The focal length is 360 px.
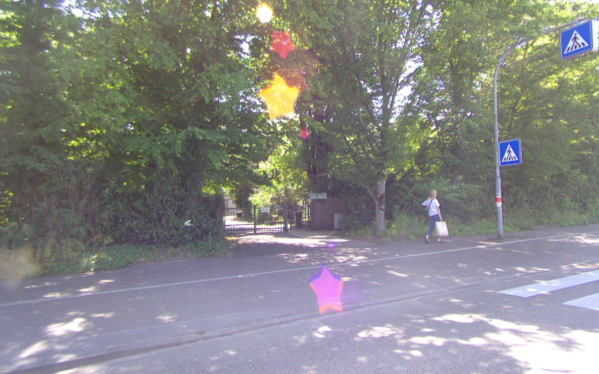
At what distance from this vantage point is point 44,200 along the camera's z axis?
8.81 metres

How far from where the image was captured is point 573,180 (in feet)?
64.3

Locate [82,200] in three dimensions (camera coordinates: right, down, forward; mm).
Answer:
(-5112, 299, 8768)

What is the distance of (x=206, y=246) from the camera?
361 inches

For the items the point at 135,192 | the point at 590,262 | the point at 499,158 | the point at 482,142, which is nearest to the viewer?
the point at 590,262

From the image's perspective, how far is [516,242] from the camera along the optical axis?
409 inches

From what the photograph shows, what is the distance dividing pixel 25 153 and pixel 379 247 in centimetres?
879

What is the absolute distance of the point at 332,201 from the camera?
18435 millimetres

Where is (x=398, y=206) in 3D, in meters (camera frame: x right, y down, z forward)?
(4.40, 0.83, 15.79)

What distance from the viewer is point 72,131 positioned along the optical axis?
28.3 feet

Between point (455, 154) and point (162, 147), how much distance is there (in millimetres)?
11542

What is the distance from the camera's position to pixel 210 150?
8551mm

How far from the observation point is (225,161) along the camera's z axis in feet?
38.5

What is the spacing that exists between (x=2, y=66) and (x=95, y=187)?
10.6 feet

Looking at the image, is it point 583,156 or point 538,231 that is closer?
point 538,231

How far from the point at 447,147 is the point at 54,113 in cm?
1396

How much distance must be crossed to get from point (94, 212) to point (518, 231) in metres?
13.5

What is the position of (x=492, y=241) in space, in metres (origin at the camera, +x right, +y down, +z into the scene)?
(5.82, 1.58, 10.58)

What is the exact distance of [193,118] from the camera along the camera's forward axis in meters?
10.1

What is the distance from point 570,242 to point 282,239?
28.5 ft

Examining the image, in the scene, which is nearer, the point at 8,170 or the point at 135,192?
the point at 8,170

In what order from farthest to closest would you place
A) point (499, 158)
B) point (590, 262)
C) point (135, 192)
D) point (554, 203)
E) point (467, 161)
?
point (554, 203)
point (467, 161)
point (499, 158)
point (135, 192)
point (590, 262)

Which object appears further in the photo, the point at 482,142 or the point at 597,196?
the point at 597,196
